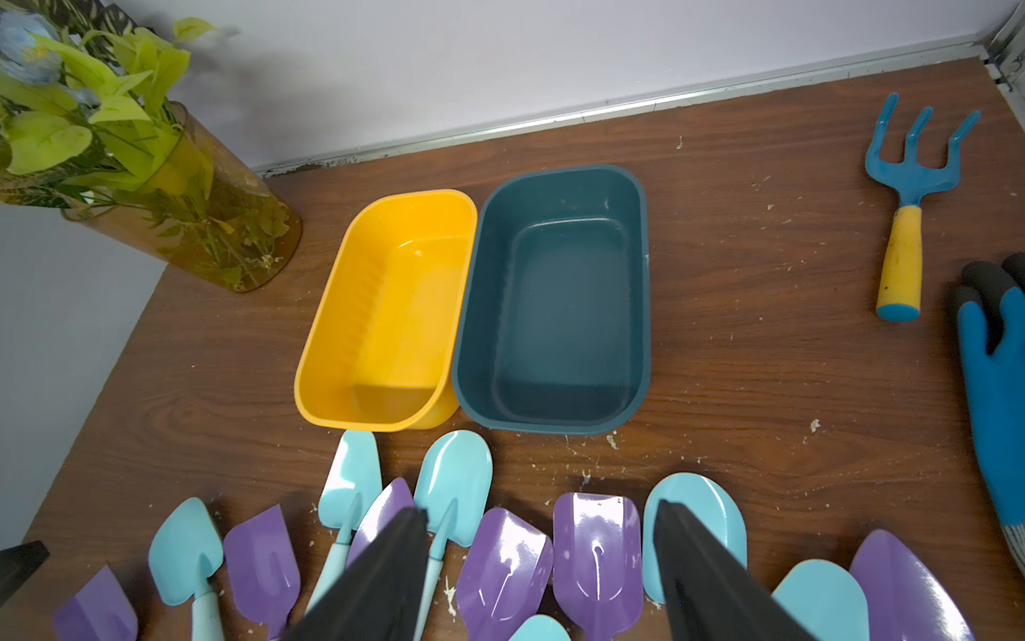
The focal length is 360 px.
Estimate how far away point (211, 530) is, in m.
0.375
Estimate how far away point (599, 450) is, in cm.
32.2
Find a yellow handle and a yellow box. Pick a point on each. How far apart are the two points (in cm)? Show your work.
Yellow handle: at (898, 303), depth ~ 28.7 cm
Yellow box: at (375, 364), depth ~ 41.8 cm
Offset across the image ~ 47.6 cm
Depth offset = 41.8 - 28.7 = 13.1 cm
Straight-line distance = sqrt(offset across the image**2 + depth offset**2) = sqrt(47.6**2 + 13.1**2) = 49.4 cm
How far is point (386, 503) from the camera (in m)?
0.333
